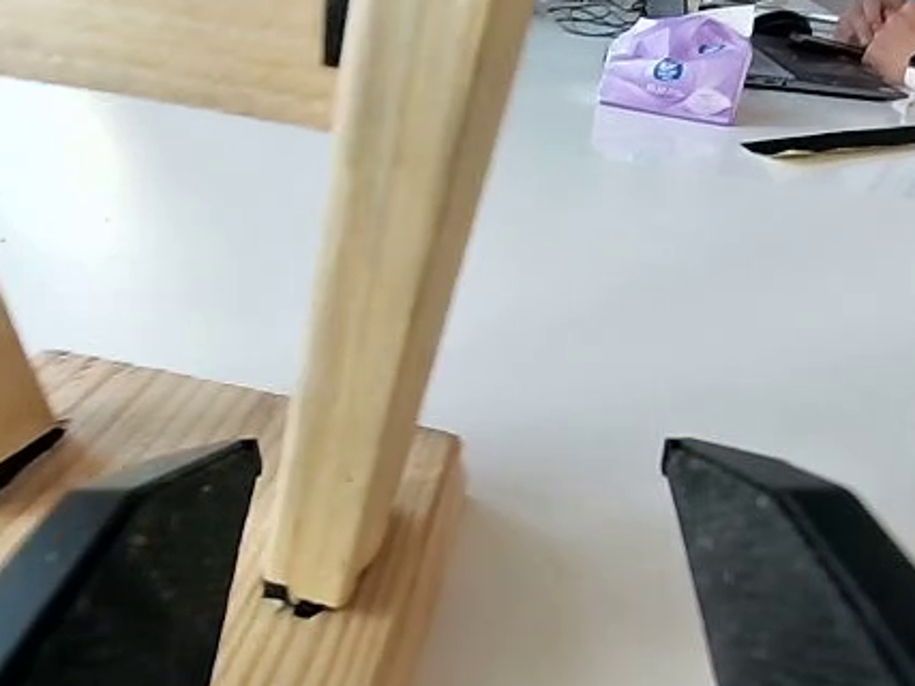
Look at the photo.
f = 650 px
1. how long the purple tissue pack at (682, 67) in real life
In m, please. Format: JSON
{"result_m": 0.124}
2. How far into the scene is the purple tissue pack at (682, 67), counting from the camera, in m? Format: JSON
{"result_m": 0.555}
